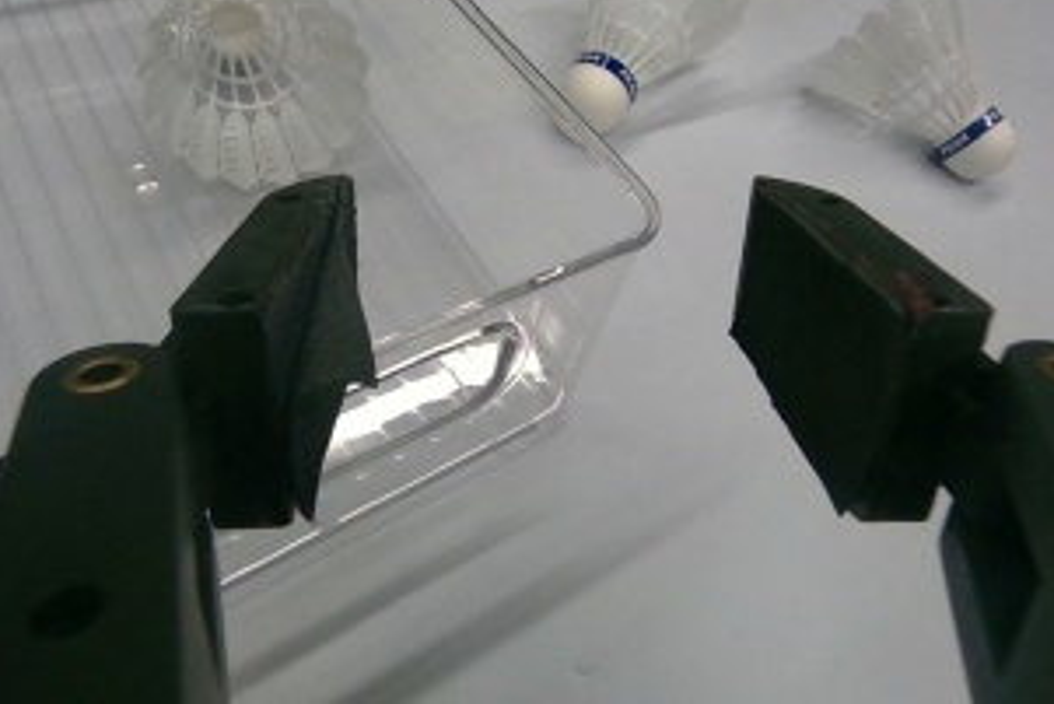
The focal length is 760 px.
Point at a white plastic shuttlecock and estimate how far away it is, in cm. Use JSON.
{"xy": [894, 75], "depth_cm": 28.2}
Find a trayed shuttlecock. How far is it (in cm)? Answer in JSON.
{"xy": [257, 61], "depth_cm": 25.3}
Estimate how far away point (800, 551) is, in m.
0.194
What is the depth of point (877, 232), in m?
0.094
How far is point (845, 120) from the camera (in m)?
0.311
